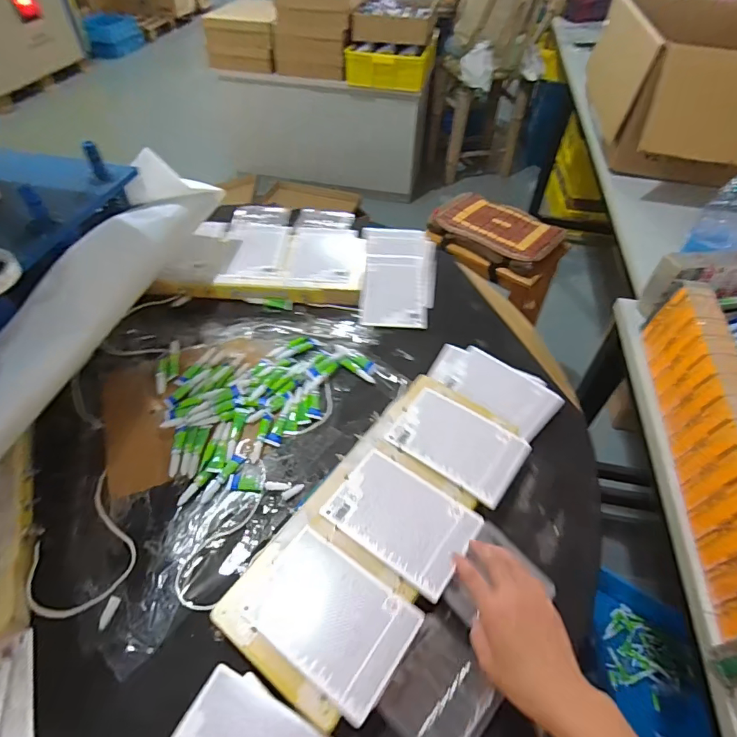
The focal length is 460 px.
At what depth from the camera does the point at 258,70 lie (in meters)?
2.213

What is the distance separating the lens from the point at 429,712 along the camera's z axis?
1.502 feet

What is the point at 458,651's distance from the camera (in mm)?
499

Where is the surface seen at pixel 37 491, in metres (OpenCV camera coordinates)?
(-0.430, 0.160, 0.596)

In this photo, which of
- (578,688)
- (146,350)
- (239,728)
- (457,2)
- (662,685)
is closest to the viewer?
(578,688)

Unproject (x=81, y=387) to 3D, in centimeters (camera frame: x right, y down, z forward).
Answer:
(-44.9, 3.0, 71.8)

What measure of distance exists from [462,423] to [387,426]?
0.351 feet

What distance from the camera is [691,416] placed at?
0.647 m

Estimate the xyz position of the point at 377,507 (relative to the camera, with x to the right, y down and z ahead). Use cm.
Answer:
(1.1, 17.2, 56.7)

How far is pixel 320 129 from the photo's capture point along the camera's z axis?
94.54 inches

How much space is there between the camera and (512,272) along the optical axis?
1.256 metres

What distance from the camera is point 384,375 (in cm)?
74.9

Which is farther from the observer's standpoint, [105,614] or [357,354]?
[357,354]

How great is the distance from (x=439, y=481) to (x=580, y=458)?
0.763 feet

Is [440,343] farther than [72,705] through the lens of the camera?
Yes

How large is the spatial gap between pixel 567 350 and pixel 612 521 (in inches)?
48.26

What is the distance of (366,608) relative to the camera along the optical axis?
1.601ft

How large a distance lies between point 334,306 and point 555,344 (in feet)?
6.543

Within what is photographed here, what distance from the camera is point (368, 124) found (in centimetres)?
233.6

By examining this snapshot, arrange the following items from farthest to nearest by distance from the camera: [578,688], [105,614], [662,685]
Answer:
[662,685] > [105,614] > [578,688]

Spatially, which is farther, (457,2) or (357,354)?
(457,2)

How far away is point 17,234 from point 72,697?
1.836 feet

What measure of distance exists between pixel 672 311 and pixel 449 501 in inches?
20.41
